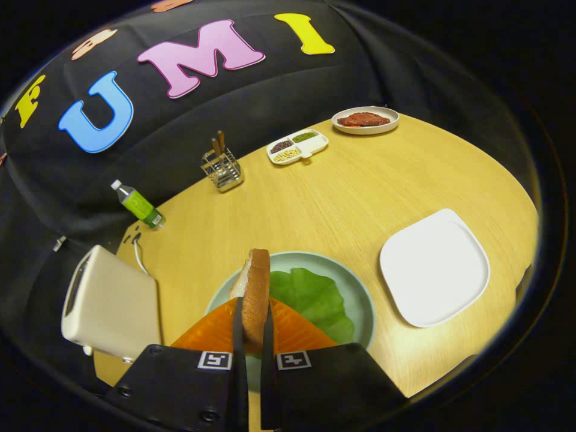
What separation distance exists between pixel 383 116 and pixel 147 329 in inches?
30.24

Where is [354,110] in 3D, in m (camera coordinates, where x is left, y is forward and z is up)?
(-0.220, 0.504, 0.374)

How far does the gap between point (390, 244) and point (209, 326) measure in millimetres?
214

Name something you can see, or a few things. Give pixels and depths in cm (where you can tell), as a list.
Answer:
- desk (323, 197): 33.2 cm
- leafy greens (314, 297)
- toaster (110, 303): 15.5 cm
- round plate (362, 300): 17.6 cm
- empty white tray (434, 267)

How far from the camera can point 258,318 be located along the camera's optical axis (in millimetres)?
103

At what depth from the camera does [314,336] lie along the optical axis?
8.6 centimetres

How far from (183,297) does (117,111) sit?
2.228 feet

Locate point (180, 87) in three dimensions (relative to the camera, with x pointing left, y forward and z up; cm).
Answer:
(30.2, 41.1, 46.4)

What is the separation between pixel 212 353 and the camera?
0.197ft

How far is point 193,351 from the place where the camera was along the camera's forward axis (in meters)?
0.058

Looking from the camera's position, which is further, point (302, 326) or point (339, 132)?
point (339, 132)

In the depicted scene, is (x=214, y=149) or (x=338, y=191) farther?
(x=214, y=149)

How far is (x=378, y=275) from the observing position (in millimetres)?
203

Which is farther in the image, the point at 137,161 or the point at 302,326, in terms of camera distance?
the point at 137,161

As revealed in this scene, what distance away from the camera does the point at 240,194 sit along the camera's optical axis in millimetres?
441

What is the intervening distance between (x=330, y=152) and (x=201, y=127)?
0.414 metres

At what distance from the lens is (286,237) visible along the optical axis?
294 millimetres

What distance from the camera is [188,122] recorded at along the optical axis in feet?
1.640
